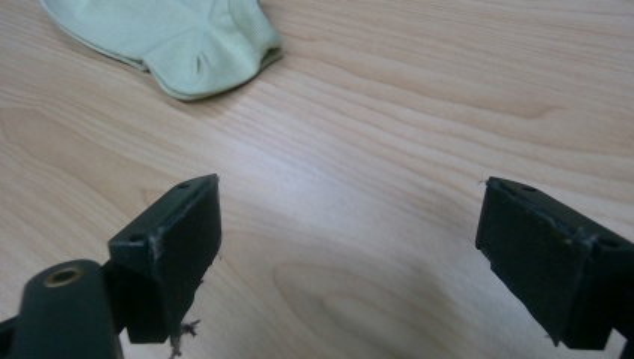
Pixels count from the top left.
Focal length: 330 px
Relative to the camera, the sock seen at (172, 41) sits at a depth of 193 mm.
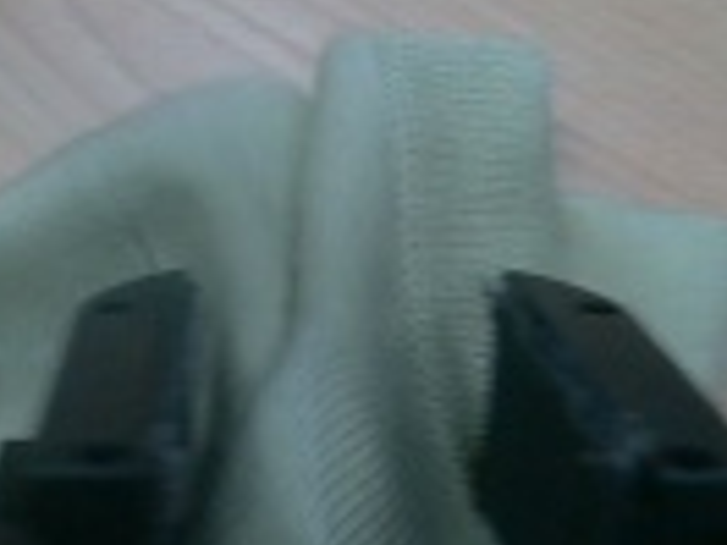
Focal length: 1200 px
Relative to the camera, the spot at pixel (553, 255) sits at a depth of 103 mm.
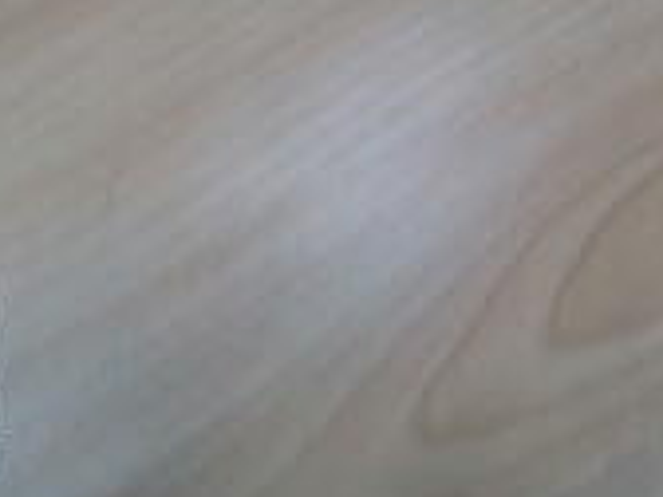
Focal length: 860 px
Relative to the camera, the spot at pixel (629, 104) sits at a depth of 170 mm.
